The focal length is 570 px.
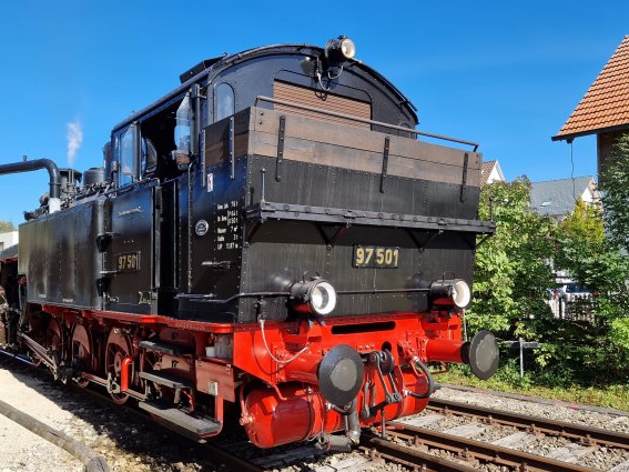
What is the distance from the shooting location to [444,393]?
879cm

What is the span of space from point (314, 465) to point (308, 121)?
321cm

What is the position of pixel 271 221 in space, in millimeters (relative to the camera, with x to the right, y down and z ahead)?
(-341, -114, 4425)

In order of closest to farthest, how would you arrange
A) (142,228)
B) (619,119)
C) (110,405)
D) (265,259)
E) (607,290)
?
(265,259), (142,228), (110,405), (607,290), (619,119)

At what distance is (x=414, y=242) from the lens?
5618 mm

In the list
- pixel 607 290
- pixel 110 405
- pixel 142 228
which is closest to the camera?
pixel 142 228

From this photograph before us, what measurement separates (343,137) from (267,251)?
1224mm

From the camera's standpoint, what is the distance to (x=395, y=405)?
5358mm

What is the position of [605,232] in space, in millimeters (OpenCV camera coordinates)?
(5120, -60, 10331)

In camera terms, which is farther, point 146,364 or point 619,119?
point 619,119

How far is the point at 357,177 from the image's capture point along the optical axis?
503 cm

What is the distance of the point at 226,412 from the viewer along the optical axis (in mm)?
5395

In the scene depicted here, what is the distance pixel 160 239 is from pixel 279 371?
6.13 feet

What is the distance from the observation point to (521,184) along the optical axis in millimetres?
12003

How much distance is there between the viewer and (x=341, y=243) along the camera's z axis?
498 centimetres

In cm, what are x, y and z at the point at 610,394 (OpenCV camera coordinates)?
(447, 240, 885)

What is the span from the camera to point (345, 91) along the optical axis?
589 cm

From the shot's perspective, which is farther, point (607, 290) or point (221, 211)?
point (607, 290)

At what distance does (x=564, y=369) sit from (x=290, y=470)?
21.0ft

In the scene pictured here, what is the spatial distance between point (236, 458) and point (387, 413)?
1455 mm

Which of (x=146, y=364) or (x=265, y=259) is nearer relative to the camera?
(x=265, y=259)

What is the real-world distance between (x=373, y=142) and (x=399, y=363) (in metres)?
2.15

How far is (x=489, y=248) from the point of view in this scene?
1077cm
